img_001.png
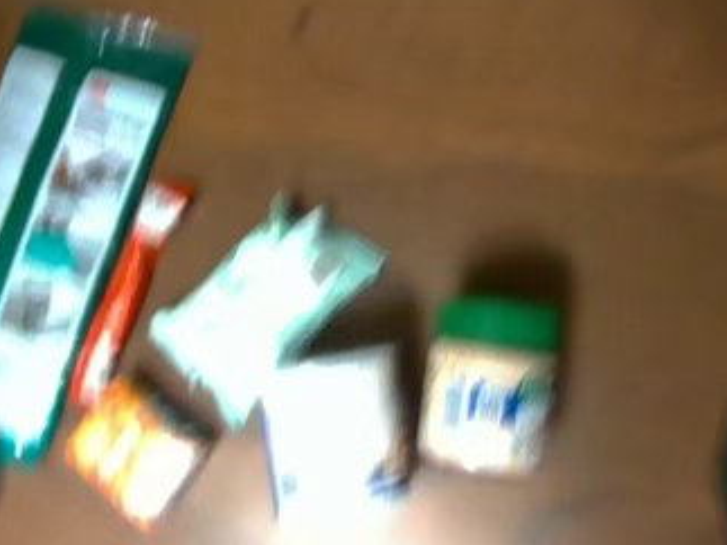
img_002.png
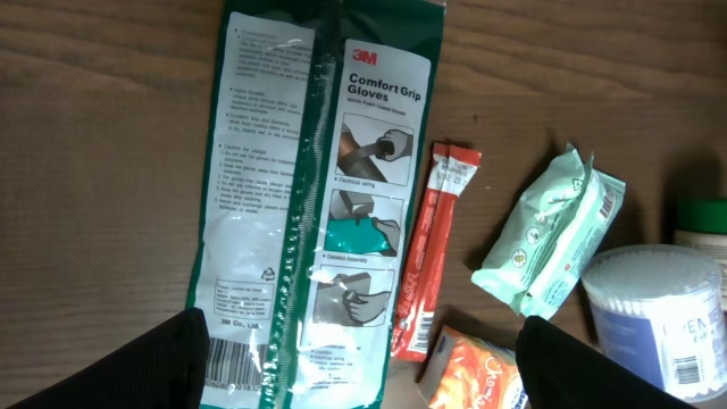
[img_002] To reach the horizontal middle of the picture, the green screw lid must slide left.
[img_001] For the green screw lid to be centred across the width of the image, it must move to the left.
